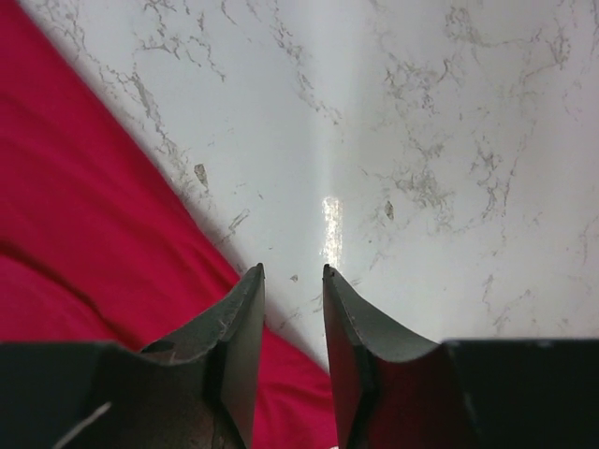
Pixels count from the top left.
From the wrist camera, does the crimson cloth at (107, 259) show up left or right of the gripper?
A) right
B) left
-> B
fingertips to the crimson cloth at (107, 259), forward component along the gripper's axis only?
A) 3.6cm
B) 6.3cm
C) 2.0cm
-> B
